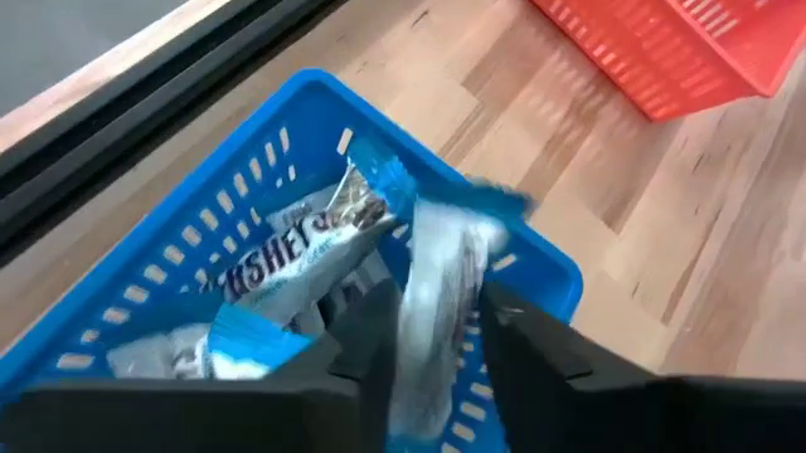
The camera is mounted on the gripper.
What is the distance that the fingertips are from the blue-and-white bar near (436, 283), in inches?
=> 0.3
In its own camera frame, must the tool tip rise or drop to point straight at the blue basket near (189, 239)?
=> up
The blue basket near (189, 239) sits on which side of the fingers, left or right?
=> left
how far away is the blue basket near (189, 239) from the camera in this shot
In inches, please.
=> 4.6
